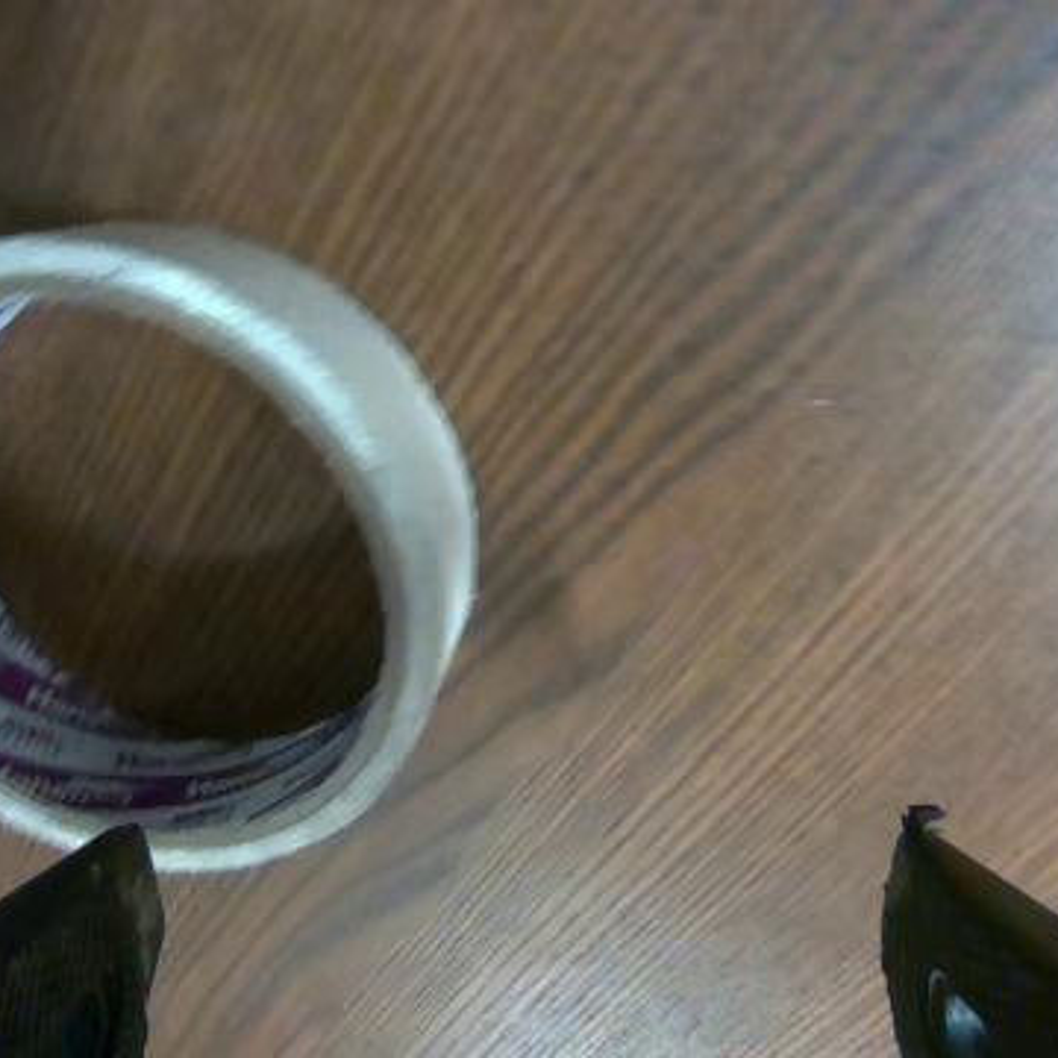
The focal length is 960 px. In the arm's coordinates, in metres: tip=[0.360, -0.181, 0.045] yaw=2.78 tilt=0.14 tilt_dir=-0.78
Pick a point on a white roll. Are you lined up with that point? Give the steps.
White roll: at (13, 736)
Spot straight below the gripper: (571, 630)
Error right in the image ≈ -0.084 m
Error up in the image ≈ -0.017 m
Image right, in the arm's axes = (cos(yaw), sin(yaw)) = (cos(2.78), sin(2.78)) = (-0.935, 0.354)
Image up, in the arm's axes = (-sin(yaw), cos(yaw)) = (-0.354, -0.935)
Move = error right · image right + error up · image up = -0.084 · (-0.935, 0.354) + (-0.017) · (-0.354, -0.935) = (0.085, -0.014) m
Goal = tip + move = (0.360, -0.181) + (0.085, -0.014) = (0.445, -0.195) m
Length of the move = √(0.085² + (-0.014)²) = 0.086 m
Lined up (within 0.02 m)? 0.086 ≥ 0.02, so no
